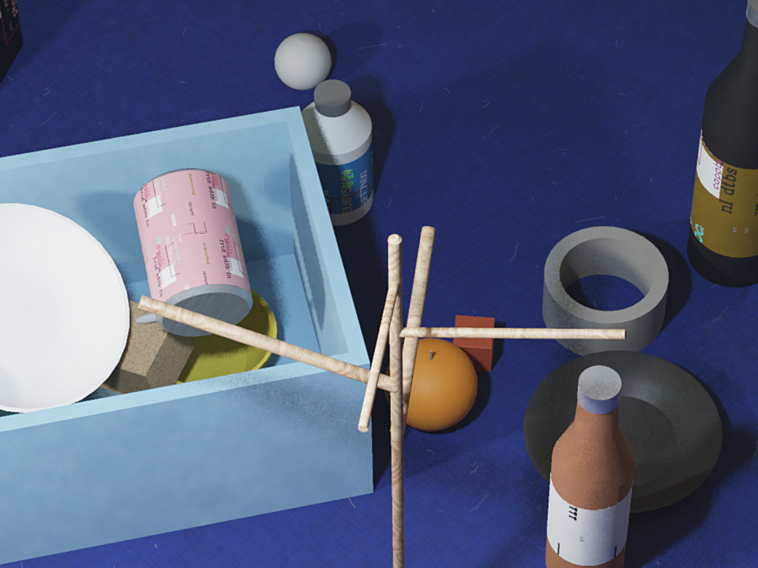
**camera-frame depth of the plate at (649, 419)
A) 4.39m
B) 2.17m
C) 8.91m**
B

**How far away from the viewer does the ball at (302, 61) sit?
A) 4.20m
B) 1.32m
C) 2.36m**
C

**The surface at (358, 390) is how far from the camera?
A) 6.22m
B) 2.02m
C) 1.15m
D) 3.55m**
B

